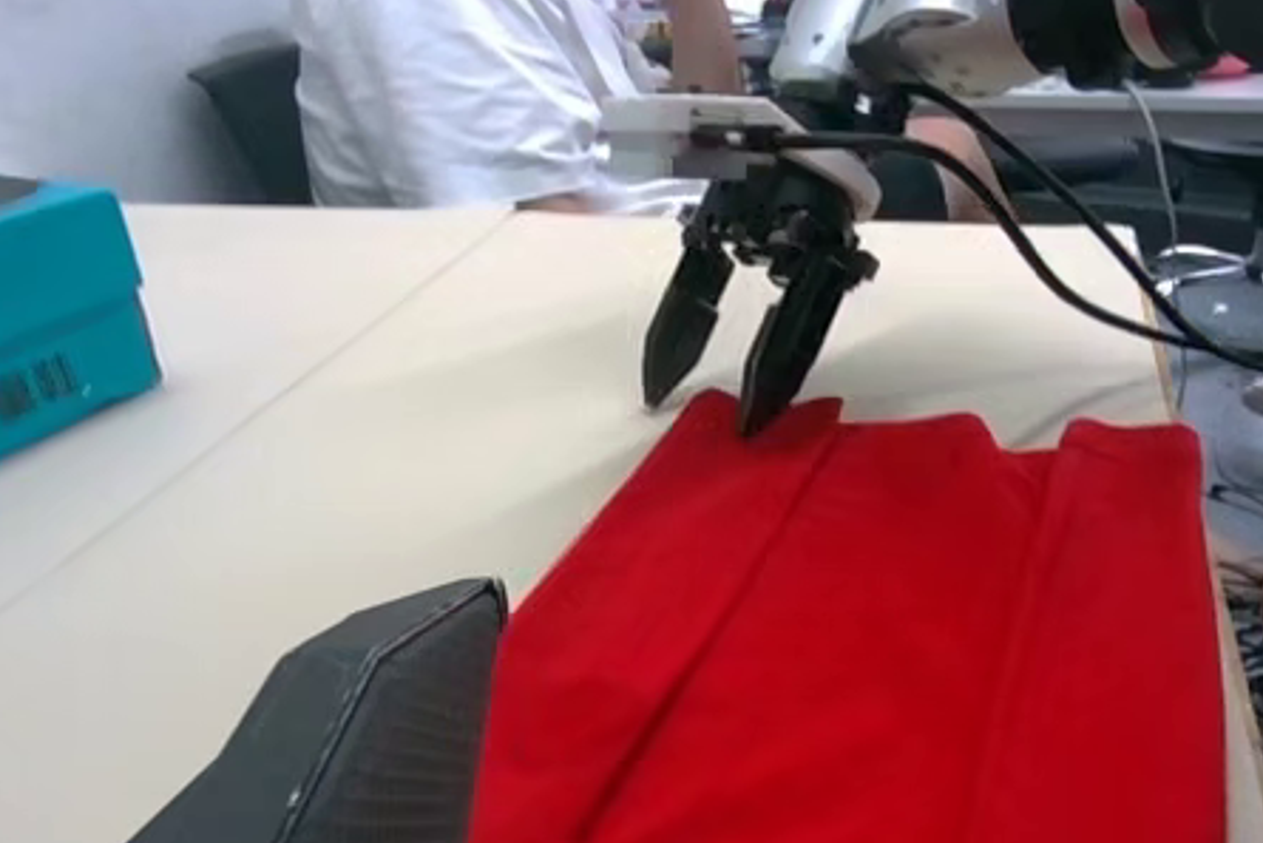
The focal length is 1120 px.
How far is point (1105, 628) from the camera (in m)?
0.325
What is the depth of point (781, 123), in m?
0.401
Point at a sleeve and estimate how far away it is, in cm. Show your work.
Location: (475, 112)
Edge pixels: (350, 71), (569, 62)
Size in the image = √((569 − 350)² + (71 − 62)²) = 219 px
Real size ≈ 18.1 cm
Distance from the camera = focal length × real size / size in the image = 1120 × 18.1 / 219 = 92.6 cm
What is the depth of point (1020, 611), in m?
0.332
